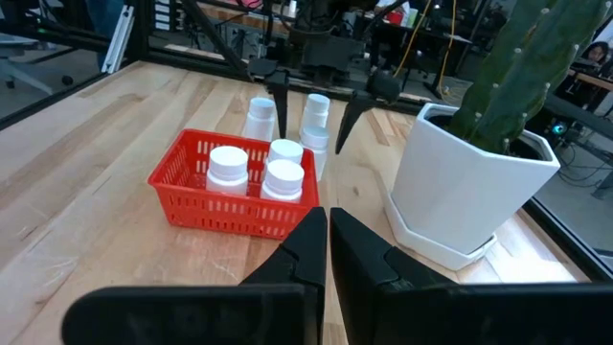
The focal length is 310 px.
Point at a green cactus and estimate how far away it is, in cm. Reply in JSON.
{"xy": [550, 28], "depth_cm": 24.2}
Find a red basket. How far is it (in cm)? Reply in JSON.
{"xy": [214, 211], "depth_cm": 29.4}
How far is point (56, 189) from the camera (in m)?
0.316
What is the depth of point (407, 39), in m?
3.534
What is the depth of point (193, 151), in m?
0.361
